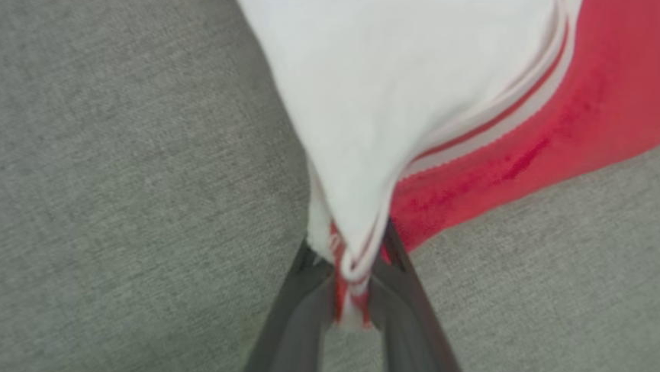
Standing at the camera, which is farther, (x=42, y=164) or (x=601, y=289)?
(x=601, y=289)

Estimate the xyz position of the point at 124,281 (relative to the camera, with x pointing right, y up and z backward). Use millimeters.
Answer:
(-60, -28, -109)

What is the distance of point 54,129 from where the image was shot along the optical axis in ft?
0.350

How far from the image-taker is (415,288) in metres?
0.076

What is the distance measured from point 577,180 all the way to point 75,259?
161 millimetres

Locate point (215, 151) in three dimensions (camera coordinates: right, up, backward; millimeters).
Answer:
(-34, 10, -111)

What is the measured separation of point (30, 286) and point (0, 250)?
0.013m

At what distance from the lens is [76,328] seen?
0.108m

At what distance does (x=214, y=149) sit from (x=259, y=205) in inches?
0.83

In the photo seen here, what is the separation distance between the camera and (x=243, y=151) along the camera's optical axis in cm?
11.2

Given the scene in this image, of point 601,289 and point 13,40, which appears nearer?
point 13,40

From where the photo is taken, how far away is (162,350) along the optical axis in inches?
4.34

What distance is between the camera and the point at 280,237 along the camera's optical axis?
11.3 cm

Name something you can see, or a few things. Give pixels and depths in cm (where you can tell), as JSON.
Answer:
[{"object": "white sleeve", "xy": [383, 82]}, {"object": "grey bench", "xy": [40, 196], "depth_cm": 10.6}]

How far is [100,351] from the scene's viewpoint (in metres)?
0.108

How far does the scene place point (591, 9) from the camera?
0.120 metres

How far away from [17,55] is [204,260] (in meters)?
0.080
